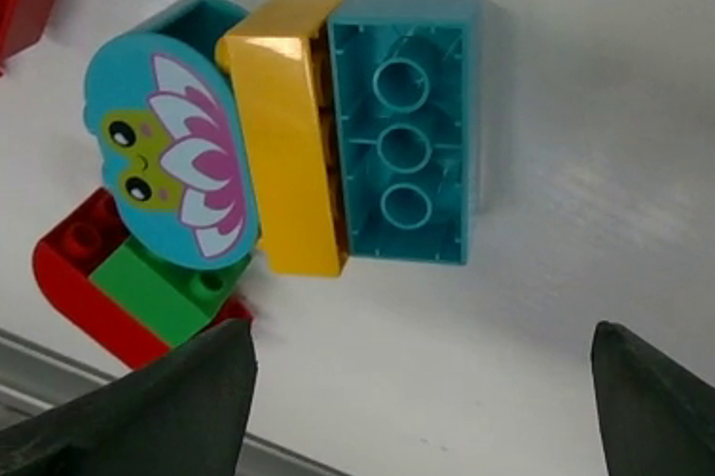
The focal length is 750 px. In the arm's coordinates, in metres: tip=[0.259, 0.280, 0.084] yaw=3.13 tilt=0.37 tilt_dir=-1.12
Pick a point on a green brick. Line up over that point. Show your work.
Green brick: at (173, 298)
Spot straight below the gripper: (459, 226)
Gap right in the picture ≈ -0.078 m
Gap up in the picture ≈ -0.024 m
Picture right, in the arm's axes = (cos(yaw), sin(yaw)) = (cos(3.13), sin(3.13)) = (-1.000, 0.012)
Picture up, in the arm's axes = (-sin(yaw), cos(yaw)) = (-0.012, -1.000)
Move = gap right × picture right + gap up × picture up = -0.078 × (-1.000, 0.012) + (-0.024) × (-0.012, -1.000) = (0.078, 0.023) m
Goal = tip + move = (0.259, 0.280) + (0.078, 0.023) = (0.337, 0.303) m
Length of the move = √(0.078² + 0.023²) = 0.081 m
Lined up before the move (within 0.02 m)? 0.081 ≥ 0.02, so no
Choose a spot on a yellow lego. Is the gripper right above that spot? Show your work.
Yellow lego: at (274, 55)
Spot straight below the gripper: (459, 226)
Gap right in the picture ≈ -0.039 m
Gap up in the picture ≈ 0.046 m
Picture right, in the arm's axes = (cos(yaw), sin(yaw)) = (cos(3.13), sin(3.13)) = (-1.000, 0.012)
Picture up, in the arm's axes = (-sin(yaw), cos(yaw)) = (-0.012, -1.000)
Move = gap right × picture right + gap up × picture up = -0.039 × (-1.000, 0.012) + 0.046 × (-0.012, -1.000) = (0.038, -0.046) m
Goal = tip + move = (0.259, 0.280) + (0.038, -0.046) = (0.297, 0.234) m
Length of the move = √(0.038² + (-0.046)²) = 0.060 m
Lined up (within 0.02 m)? 0.060 ≥ 0.02, so no
